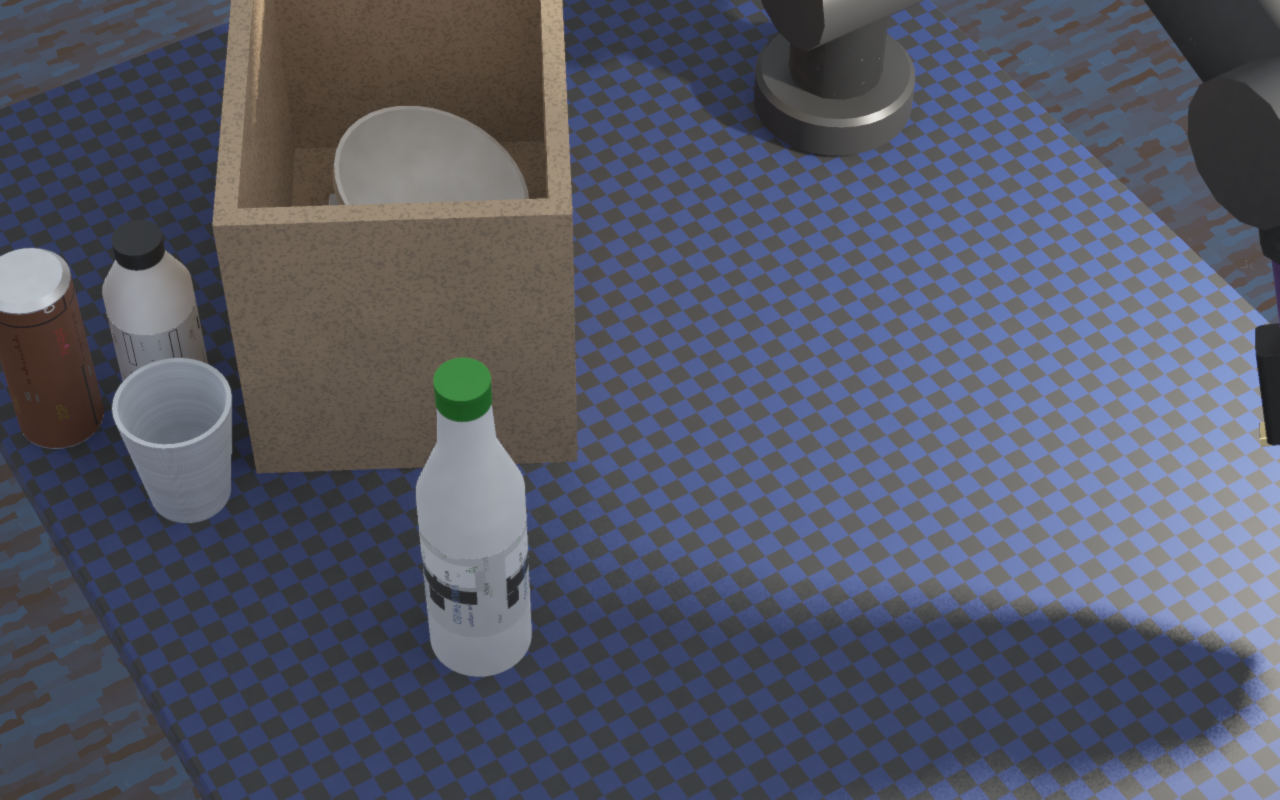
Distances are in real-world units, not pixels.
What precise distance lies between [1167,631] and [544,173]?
538mm

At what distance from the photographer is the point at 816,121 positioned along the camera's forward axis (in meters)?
1.70

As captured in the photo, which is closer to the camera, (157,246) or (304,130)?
(157,246)

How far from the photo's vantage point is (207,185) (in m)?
1.70

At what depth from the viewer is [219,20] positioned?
9.977 feet

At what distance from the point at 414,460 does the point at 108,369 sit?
218mm

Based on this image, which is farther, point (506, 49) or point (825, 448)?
point (506, 49)

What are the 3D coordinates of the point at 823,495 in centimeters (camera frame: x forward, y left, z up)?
(152.8, -11.4, -5.9)

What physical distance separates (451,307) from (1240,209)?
0.45m

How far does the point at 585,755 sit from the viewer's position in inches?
55.31

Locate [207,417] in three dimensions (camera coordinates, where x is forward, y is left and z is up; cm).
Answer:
(150.8, 26.5, -1.1)

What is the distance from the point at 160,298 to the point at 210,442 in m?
0.10

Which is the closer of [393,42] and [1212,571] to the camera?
[1212,571]

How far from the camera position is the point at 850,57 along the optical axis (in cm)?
168.0

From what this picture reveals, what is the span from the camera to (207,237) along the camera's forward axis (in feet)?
5.47

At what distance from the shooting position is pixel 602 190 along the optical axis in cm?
169.9

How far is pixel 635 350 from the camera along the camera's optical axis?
1.60 meters

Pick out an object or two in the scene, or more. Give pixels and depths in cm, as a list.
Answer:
- cup (173, 417): 151.1 cm
- bottle (150, 301): 148.3 cm
